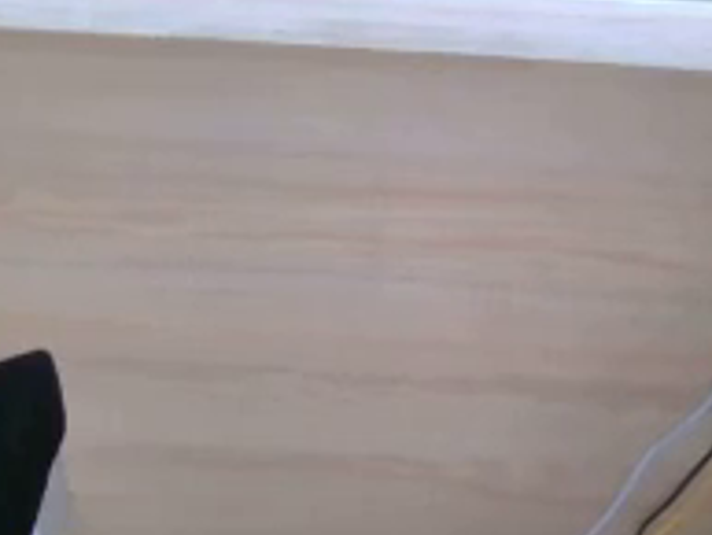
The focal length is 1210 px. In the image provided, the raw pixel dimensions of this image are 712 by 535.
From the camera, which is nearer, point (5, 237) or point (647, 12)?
point (647, 12)

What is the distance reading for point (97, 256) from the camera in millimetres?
1018

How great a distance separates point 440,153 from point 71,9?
70.1 centimetres

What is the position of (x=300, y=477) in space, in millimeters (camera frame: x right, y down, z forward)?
(-51, 205, 1179)

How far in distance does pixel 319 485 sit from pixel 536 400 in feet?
0.79

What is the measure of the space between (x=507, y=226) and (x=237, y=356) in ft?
0.89

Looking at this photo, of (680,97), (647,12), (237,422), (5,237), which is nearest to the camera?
(647,12)

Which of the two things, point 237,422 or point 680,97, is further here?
point 237,422

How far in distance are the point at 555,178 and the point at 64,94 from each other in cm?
36.5

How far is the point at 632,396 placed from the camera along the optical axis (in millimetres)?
1083

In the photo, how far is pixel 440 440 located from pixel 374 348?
0.13 metres

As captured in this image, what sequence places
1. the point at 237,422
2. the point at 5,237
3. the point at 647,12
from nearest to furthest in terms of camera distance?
the point at 647,12 < the point at 5,237 < the point at 237,422

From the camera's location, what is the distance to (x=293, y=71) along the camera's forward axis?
901 mm

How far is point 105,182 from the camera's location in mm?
971

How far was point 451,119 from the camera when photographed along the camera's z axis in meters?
0.92

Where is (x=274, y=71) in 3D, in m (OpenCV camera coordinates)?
(-0.054, -0.136, 0.902)

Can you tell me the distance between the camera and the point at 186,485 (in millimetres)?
1198

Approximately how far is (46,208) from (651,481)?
60.2cm

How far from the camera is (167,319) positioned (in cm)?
105.9

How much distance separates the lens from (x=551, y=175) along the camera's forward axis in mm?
936

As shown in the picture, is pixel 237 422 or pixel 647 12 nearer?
pixel 647 12

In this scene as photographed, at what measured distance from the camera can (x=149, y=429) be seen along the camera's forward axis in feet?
3.77

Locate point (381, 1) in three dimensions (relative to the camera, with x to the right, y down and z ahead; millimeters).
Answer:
(6, -48, 234)
